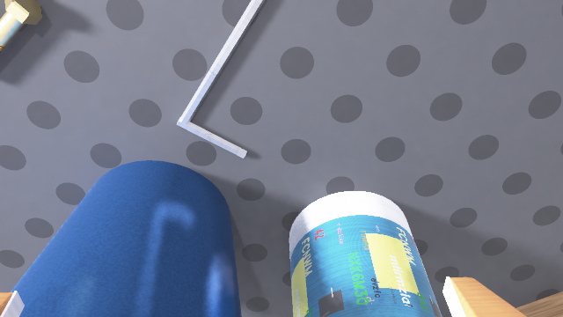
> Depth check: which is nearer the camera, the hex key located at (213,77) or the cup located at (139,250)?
cup
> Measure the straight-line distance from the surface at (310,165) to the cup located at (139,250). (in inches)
3.1
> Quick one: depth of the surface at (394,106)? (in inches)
6.8
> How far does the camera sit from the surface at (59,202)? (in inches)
7.6
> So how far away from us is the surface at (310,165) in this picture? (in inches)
7.3
